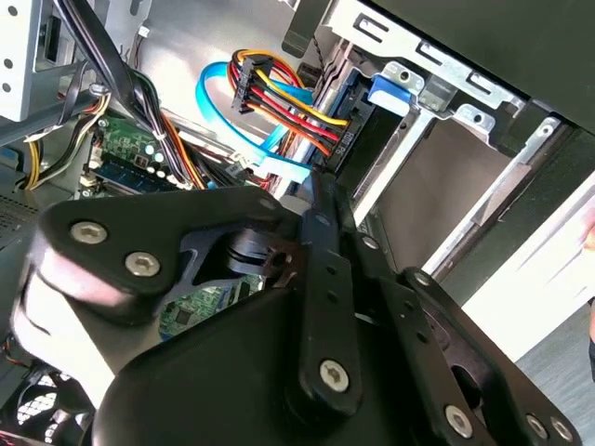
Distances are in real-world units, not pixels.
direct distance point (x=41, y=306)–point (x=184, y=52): 265 mm
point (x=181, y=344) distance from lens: 67 mm
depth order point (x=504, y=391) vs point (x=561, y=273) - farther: point (x=561, y=273)
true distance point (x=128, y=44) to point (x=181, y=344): 232 mm
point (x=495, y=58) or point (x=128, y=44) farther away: point (x=128, y=44)
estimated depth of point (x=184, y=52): 288 mm
